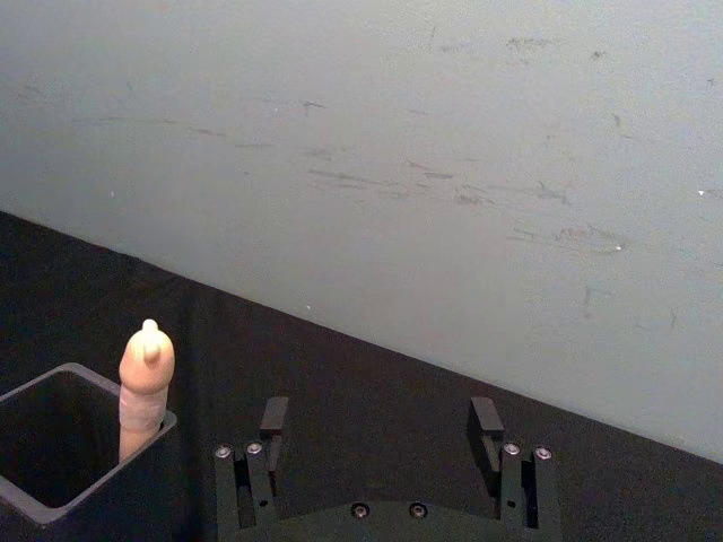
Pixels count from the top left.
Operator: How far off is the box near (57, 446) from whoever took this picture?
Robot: Approximately 191 mm.
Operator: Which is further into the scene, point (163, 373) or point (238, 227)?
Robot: I'd go with point (238, 227).
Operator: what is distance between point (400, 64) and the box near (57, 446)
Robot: It comes to 337 mm.
